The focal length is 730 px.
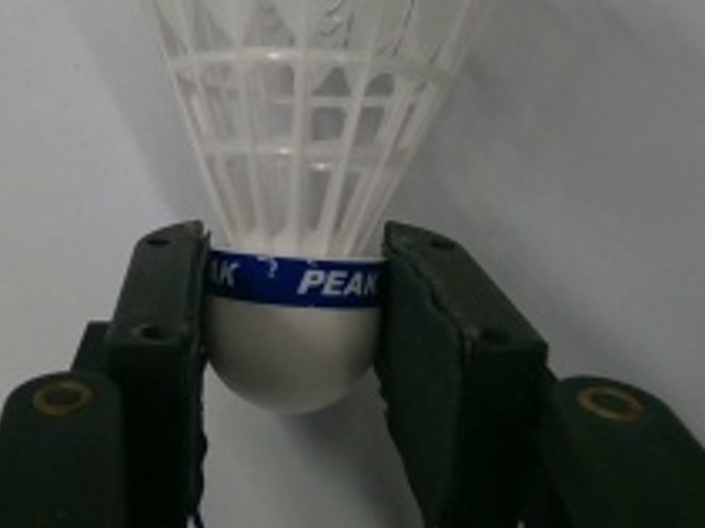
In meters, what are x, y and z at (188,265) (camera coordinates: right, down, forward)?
(-0.019, 0.000, 0.082)

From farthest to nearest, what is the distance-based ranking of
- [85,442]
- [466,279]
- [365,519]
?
1. [365,519]
2. [466,279]
3. [85,442]

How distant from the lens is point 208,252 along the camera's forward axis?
3.38 inches

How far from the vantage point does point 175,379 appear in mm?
68

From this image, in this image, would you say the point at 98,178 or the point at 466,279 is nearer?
the point at 466,279

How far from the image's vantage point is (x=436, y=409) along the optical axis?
0.251 feet

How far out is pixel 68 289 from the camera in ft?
0.410

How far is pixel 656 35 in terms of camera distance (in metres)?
0.129

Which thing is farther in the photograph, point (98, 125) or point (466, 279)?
point (98, 125)

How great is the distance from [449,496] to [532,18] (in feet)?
0.291

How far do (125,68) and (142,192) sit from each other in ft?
0.086

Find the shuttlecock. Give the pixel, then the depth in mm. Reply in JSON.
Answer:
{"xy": [315, 41], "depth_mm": 69}

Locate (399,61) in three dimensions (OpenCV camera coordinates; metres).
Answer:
(0.004, -0.020, 0.072)

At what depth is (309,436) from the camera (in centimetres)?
11.8

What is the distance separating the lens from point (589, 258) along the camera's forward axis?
0.400ft

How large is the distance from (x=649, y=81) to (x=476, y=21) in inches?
2.45

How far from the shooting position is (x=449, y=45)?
74mm

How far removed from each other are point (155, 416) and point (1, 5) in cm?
11.2
